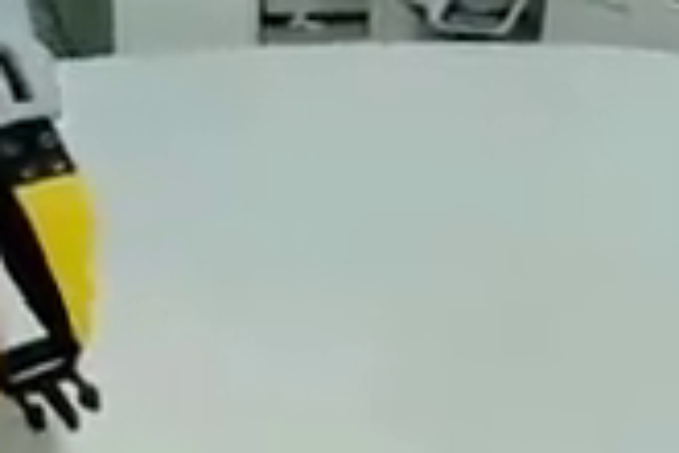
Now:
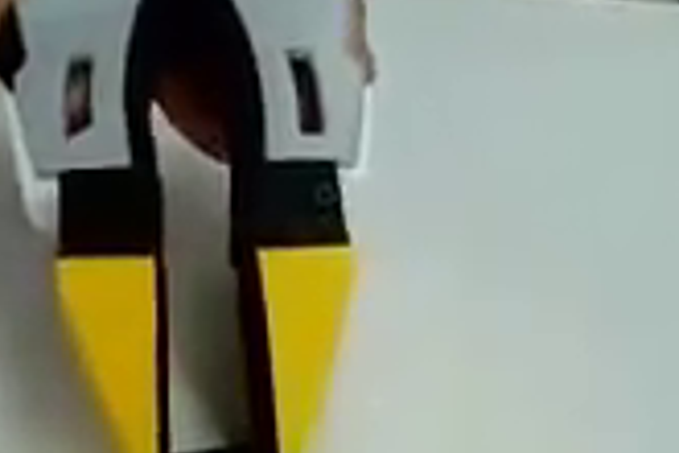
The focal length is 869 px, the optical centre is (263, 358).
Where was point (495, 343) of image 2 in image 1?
[160, 422]
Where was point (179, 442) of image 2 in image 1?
moved
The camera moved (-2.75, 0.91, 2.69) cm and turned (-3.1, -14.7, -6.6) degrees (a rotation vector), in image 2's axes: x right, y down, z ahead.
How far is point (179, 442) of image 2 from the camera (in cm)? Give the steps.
In image 1: it moved, so can't triangulate
Depth ~ 19.1 cm
